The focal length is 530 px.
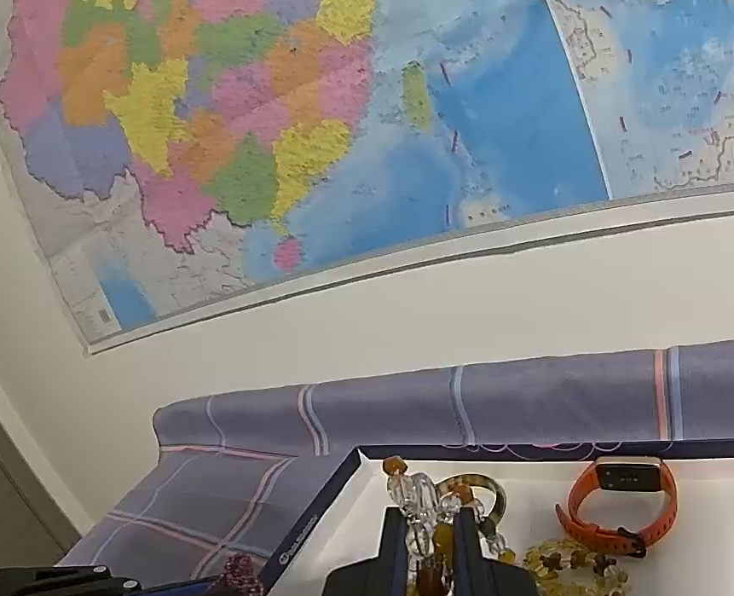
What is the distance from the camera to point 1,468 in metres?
1.193

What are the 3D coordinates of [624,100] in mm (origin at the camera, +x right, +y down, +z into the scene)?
(154, -130, 283)

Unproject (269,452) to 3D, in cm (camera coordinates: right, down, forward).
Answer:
(-10.8, 16.4, 54.7)

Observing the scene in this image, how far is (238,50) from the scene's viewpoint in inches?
15.76

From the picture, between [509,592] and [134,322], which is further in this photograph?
[134,322]

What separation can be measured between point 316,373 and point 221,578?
32.5 centimetres

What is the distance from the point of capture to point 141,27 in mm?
440

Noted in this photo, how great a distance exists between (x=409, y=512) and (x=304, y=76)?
0.350 metres

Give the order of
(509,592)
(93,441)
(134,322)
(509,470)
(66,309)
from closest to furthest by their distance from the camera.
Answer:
(509,592) → (509,470) → (134,322) → (66,309) → (93,441)

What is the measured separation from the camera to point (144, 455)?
2.850 ft

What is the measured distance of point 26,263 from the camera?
2.597 feet

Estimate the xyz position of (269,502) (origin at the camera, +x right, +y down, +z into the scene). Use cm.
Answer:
(-8.8, 17.5, 42.9)

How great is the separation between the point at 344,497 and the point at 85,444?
919mm

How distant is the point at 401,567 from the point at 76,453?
1276 mm

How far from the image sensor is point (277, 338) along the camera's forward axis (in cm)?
53.4

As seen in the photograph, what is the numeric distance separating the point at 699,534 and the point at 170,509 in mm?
481

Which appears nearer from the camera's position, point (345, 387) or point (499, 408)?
point (499, 408)

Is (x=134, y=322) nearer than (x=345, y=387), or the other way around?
(x=345, y=387)

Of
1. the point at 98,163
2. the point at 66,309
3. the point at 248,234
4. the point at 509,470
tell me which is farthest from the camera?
the point at 66,309

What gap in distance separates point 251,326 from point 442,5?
367 millimetres

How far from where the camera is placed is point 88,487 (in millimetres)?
1199

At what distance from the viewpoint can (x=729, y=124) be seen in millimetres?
254

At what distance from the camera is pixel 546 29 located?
288mm
